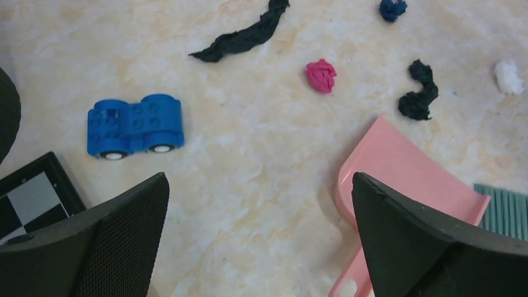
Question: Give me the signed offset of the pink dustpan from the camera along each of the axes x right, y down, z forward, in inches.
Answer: [5.5, 0.7, 13.8]

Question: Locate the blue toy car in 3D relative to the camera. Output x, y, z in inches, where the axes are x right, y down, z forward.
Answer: [-4.9, -0.4, 12.0]

